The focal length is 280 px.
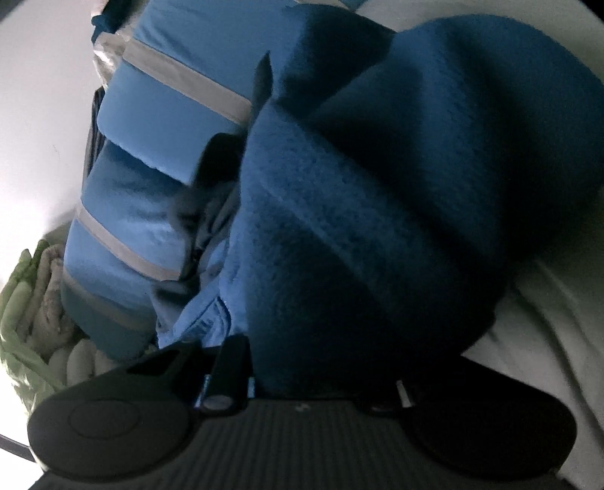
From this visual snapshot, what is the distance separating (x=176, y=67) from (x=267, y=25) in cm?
15.8

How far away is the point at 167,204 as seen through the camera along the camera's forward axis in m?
0.486

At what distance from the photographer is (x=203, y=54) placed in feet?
1.088

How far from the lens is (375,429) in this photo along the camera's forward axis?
48mm

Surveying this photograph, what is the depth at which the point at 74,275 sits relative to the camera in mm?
552

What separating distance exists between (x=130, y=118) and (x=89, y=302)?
494mm

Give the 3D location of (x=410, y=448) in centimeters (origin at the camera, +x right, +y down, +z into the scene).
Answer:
(2.0, 3.6, 4.1)

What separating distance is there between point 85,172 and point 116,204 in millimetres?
231

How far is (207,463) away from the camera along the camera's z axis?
0.037 metres

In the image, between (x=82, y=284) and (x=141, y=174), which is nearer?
(x=141, y=174)

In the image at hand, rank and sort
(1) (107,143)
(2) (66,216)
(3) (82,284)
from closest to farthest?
1. (1) (107,143)
2. (3) (82,284)
3. (2) (66,216)

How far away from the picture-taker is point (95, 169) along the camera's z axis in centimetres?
46.9

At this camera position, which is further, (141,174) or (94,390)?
(141,174)

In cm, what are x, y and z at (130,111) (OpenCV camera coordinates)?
(-31.2, -26.3, 38.6)

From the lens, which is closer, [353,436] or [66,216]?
[353,436]

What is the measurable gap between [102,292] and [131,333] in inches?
5.72

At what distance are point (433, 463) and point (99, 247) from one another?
2.266ft

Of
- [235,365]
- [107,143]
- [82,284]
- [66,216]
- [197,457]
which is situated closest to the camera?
[197,457]

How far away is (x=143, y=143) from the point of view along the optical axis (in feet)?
1.398

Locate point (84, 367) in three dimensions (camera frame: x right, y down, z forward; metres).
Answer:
(-0.632, 0.321, 0.577)

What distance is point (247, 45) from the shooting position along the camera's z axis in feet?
1.072

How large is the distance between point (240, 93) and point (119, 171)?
302mm

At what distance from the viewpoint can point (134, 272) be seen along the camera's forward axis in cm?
55.3
